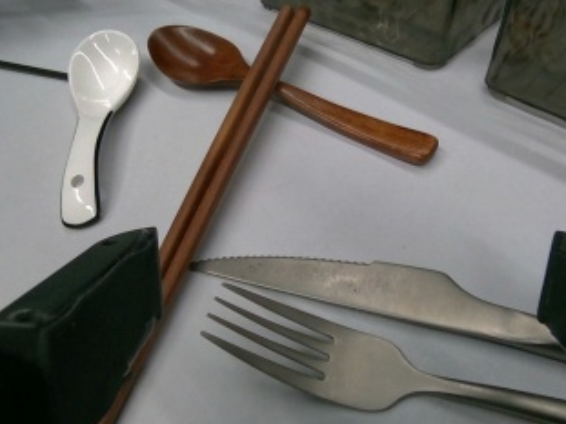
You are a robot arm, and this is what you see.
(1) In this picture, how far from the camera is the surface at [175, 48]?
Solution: 9.1 in
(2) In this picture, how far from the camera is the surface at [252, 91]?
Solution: 7.6 in
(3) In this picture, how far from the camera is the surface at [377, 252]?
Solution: 5.7 in
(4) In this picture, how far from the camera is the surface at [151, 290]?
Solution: 3.1 in
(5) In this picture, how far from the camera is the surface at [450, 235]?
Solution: 5.7 in
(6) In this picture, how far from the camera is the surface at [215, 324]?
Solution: 5.5 in
